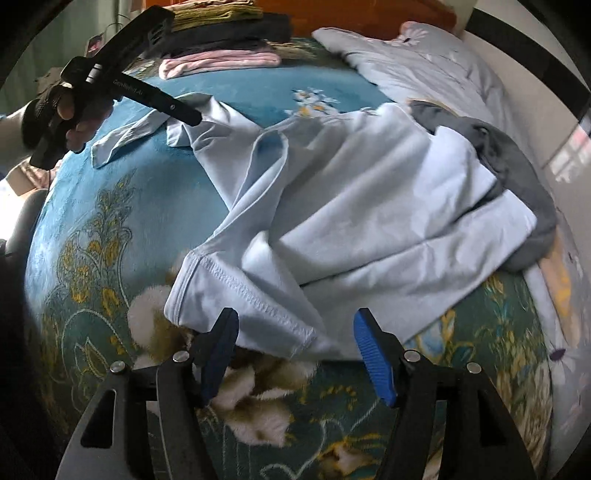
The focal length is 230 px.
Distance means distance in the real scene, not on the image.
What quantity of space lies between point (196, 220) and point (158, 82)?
47.0 centimetres

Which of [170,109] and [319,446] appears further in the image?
[170,109]

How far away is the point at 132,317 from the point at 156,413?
7.8 cm

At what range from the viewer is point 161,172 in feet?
0.707

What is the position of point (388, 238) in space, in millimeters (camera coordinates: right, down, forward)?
(95, -16, 219)

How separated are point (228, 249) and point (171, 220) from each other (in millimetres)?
82

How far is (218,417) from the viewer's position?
126 mm

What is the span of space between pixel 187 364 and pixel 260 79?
53.7 cm

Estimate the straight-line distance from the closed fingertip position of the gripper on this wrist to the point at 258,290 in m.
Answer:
0.028

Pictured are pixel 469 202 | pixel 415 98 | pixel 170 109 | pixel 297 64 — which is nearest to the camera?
pixel 170 109

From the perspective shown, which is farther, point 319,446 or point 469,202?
point 469,202

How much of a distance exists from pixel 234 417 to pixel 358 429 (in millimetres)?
94

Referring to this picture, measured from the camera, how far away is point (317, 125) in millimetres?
281

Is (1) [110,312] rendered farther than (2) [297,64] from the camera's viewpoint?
No

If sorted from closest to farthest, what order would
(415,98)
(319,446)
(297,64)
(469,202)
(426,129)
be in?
(319,446)
(469,202)
(426,129)
(415,98)
(297,64)

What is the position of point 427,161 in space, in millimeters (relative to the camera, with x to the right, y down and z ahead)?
(197, -137, 274)

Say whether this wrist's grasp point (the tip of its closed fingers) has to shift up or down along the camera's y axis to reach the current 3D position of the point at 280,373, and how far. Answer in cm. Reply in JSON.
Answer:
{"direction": "down", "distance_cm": 5.0}

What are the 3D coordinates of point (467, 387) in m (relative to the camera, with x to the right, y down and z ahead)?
(0.061, 0.047, 0.052)

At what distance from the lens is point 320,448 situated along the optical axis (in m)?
0.123

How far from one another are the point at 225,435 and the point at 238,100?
1.500ft

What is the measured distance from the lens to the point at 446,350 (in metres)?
0.175

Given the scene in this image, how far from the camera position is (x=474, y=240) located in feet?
0.736

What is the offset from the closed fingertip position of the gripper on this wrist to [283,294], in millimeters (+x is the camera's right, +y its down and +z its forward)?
(-8, -11, 14)

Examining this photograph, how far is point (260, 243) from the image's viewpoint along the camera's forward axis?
0.512 feet

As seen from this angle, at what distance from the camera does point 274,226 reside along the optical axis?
200 millimetres

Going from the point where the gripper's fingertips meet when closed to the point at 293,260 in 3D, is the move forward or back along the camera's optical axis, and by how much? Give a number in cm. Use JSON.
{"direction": "forward", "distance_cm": 5.7}

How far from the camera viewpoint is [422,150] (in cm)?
28.4
